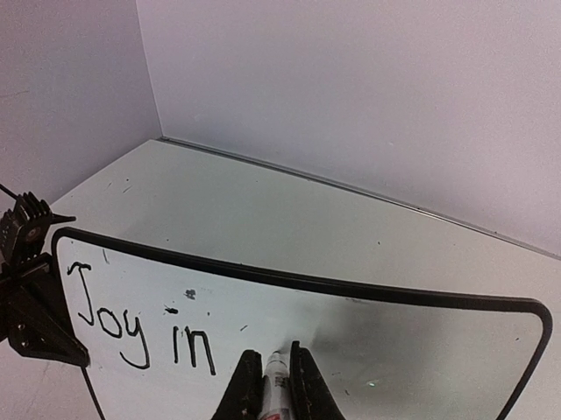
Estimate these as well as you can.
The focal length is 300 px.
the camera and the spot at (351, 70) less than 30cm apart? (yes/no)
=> No.
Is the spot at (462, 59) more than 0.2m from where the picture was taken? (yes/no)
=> Yes.
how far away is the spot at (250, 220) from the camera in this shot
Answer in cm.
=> About 48.2cm.
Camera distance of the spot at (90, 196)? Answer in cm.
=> About 57.4cm.
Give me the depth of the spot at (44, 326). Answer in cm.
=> About 17.3cm.
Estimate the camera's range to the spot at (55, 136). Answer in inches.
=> About 21.1in.
